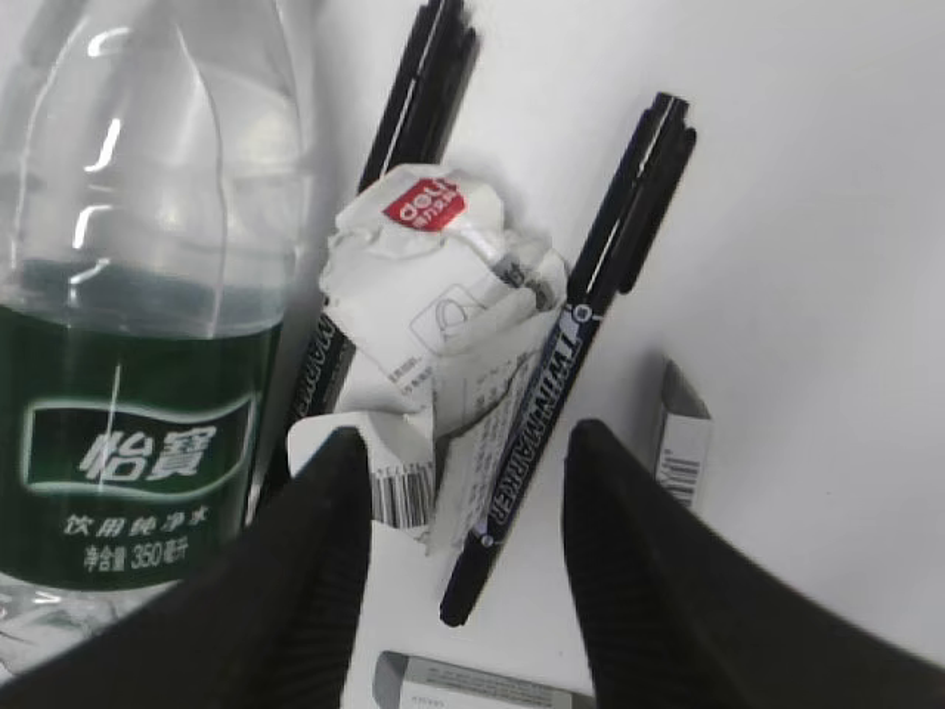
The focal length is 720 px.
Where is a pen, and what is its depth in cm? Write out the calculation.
Location: (585, 324)
Edges: (454, 624), (680, 99)
Span in the image = sqrt((680 - 454)**2 + (624 - 99)**2) = 572 px
Actual span ~ 13.8 cm
Distance from the camera = focal length * actual span / span in the image = 720 * 13.8 / 572 = 17.4 cm
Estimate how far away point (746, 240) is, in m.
0.162
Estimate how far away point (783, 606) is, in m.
0.070
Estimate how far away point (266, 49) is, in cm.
13.9
